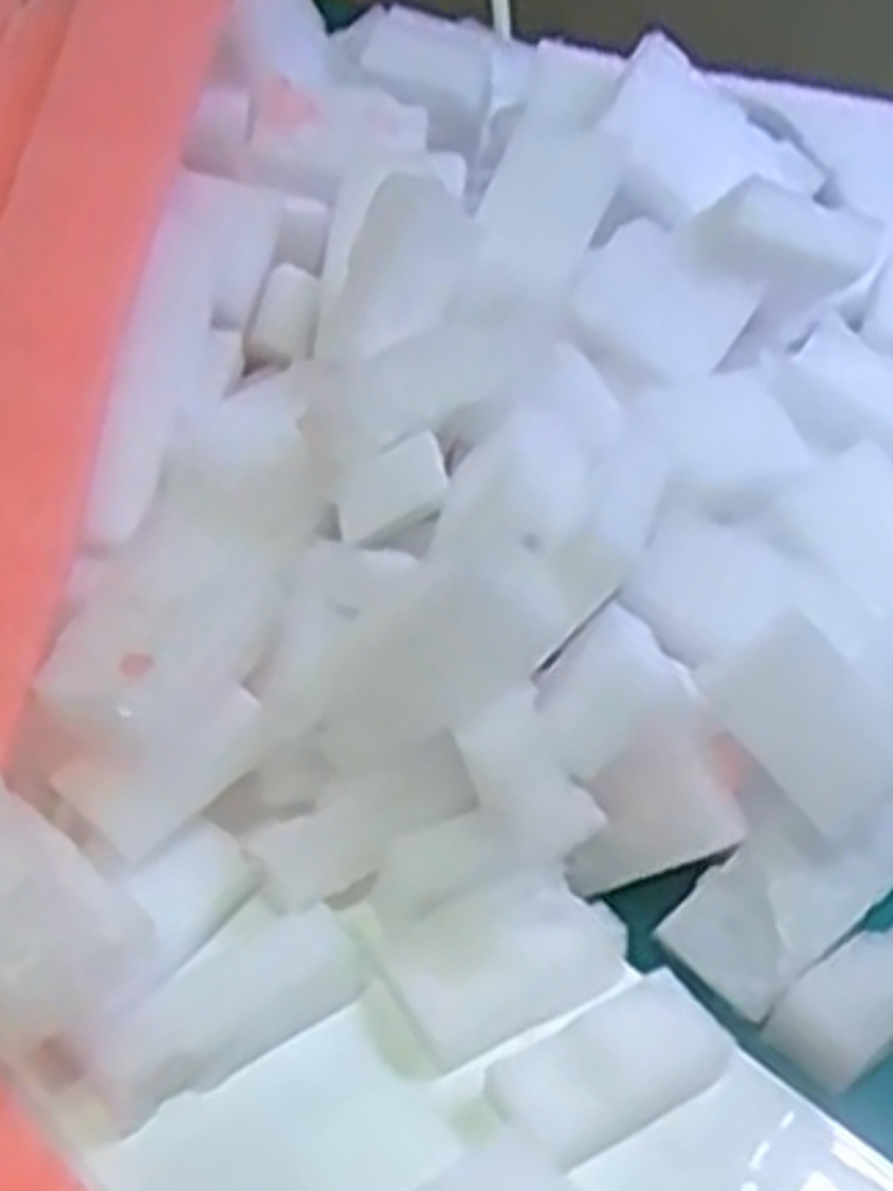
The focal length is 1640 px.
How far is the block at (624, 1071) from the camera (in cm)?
34.8
